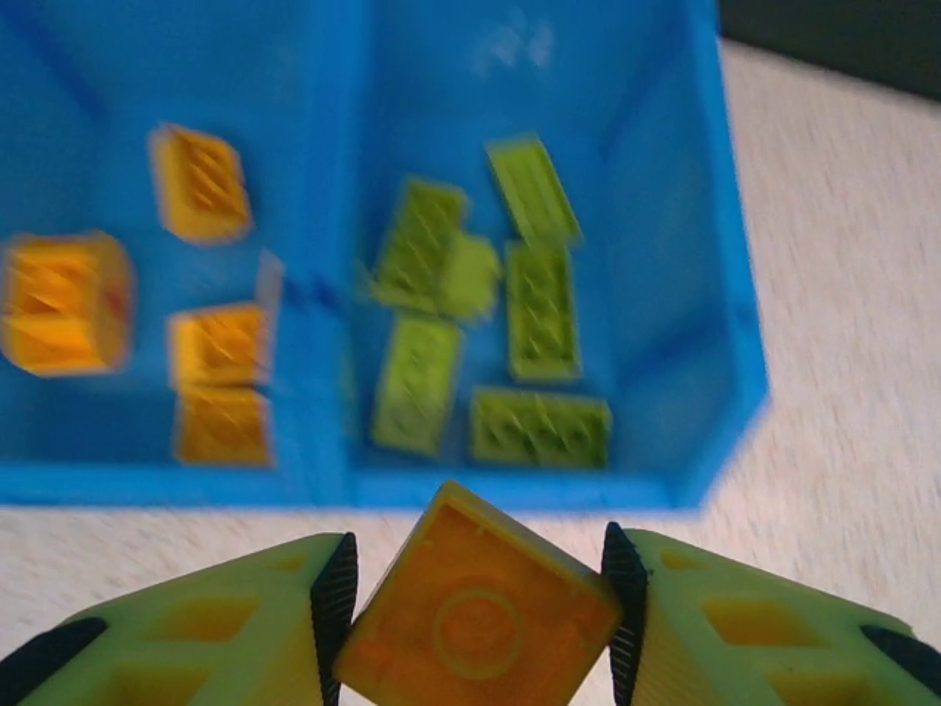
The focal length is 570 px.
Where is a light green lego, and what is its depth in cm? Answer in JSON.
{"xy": [518, 427], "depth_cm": 26.5}
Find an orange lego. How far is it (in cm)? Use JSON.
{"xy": [69, 286], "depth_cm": 24.3}
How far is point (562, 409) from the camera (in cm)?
26.9
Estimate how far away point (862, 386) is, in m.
0.32
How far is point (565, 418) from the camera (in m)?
0.27
